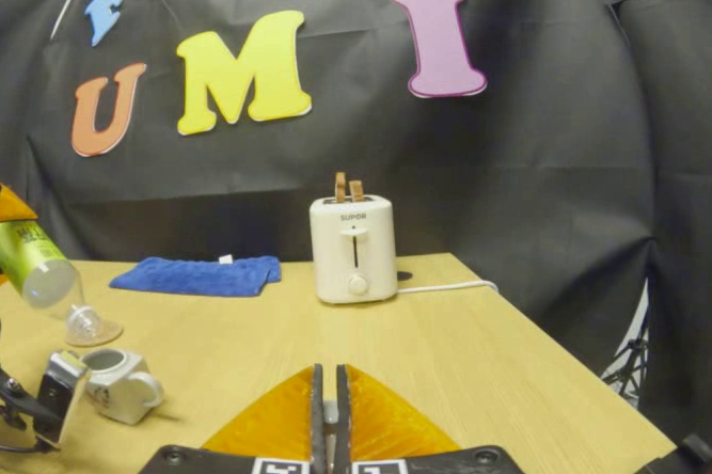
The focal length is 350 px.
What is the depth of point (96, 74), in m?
0.904
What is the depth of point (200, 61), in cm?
78.5
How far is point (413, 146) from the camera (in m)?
0.705
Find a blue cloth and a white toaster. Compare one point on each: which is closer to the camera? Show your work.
Blue cloth: pixel (177, 277), depth ≈ 67.0 cm
White toaster: pixel (348, 223), depth ≈ 50.5 cm
Compare the depths: 50.5 < 67.0
Closer to the camera: white toaster
